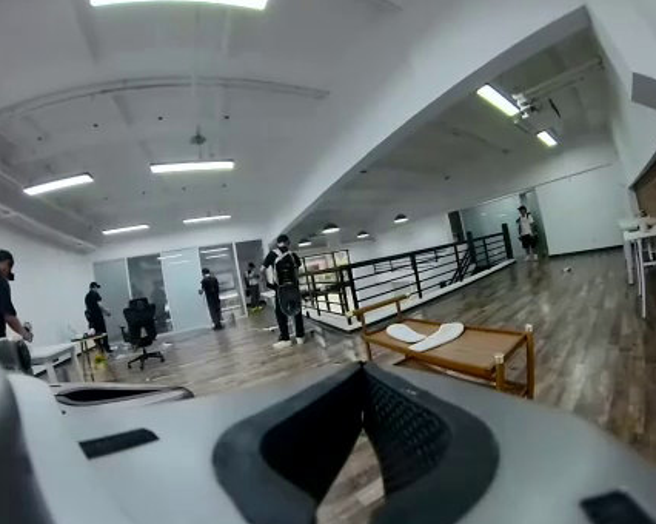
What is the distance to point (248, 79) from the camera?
90.83 inches

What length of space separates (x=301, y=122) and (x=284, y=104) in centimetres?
53.0

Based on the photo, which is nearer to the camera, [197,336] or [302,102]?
[302,102]

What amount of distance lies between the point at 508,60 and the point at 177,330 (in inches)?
316.59

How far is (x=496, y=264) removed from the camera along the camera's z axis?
4719 millimetres

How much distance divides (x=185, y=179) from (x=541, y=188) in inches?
328.86

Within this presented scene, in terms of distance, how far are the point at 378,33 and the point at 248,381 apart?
12.580 ft

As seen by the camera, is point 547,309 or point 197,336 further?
point 197,336

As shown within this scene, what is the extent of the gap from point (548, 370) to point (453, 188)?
17.271 ft

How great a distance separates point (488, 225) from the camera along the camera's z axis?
4.772m

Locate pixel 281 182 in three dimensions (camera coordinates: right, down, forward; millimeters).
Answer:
(-1137, -1851, 5335)

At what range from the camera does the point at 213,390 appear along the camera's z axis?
2194 millimetres

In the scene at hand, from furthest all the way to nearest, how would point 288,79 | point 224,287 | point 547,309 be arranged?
point 224,287
point 288,79
point 547,309

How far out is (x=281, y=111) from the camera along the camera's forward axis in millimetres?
3151

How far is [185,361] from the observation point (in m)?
3.332

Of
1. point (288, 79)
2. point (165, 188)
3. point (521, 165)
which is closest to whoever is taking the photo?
point (288, 79)

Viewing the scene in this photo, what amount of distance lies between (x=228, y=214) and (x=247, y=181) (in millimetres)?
1275

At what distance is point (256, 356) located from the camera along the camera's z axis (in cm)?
310.4

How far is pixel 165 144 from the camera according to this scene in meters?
3.436

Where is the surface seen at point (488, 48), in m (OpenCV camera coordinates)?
(0.963, -1.355, 0.912)

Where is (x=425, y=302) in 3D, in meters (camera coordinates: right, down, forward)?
(1.759, 0.765, 3.969)

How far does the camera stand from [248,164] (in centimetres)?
470.9

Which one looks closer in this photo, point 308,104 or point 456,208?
point 308,104
